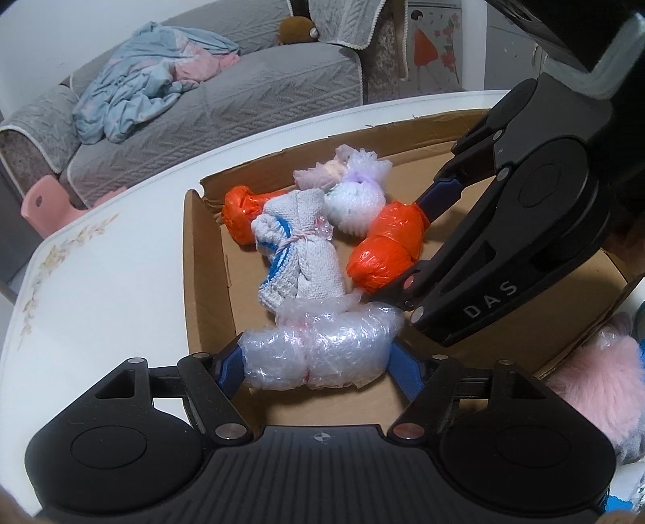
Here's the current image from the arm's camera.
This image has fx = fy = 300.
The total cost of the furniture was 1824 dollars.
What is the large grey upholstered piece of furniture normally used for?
It is normally used for sitting or reclining.
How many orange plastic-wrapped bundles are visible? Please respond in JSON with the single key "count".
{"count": 2}
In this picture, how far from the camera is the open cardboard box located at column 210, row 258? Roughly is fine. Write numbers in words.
twenty centimetres
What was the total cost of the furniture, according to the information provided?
1824 dollars
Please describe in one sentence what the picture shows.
Black gripper equipment is positioned around an open cardboard box of wrapped bundles on a white table, with a grey sofa in the background.
